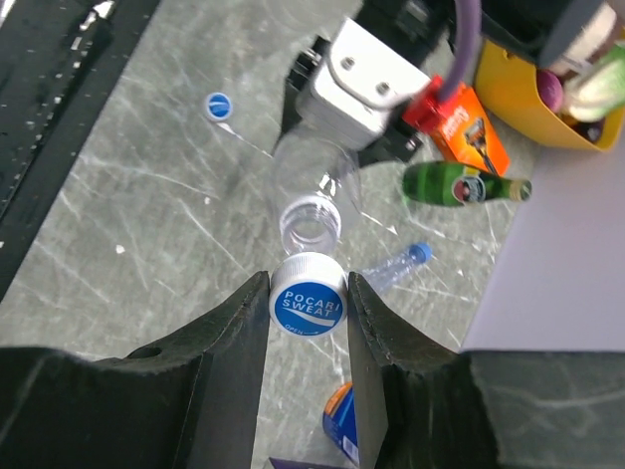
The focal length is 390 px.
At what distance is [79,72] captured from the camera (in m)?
0.379

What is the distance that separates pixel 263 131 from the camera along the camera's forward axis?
482 millimetres

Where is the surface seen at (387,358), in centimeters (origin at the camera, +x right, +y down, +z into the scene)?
(1.3, 2.2, 6.9)

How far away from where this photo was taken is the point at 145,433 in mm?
56

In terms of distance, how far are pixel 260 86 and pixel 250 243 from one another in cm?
19.2

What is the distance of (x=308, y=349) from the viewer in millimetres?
568

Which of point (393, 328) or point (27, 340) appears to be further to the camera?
point (27, 340)

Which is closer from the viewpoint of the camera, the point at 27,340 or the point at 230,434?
the point at 230,434

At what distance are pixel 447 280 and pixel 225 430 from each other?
674mm

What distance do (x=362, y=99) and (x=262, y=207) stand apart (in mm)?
330

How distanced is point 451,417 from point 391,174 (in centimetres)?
58.1

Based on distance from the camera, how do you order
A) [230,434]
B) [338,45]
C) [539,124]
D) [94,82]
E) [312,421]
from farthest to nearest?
[539,124] → [312,421] → [94,82] → [338,45] → [230,434]

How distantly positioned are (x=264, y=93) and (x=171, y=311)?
281mm

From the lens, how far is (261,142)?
483mm

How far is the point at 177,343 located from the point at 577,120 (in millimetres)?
816

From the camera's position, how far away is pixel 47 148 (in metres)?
0.376

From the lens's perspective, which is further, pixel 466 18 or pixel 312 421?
pixel 312 421

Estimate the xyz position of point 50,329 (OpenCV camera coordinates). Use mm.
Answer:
(-265, 96, 399)

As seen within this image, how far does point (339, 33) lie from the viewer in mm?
180

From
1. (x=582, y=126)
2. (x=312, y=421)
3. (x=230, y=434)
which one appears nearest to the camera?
(x=230, y=434)

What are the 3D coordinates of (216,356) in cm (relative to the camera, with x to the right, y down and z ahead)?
(-1.9, 2.4, 7.7)

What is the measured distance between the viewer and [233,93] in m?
0.456

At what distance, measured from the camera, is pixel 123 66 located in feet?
1.312
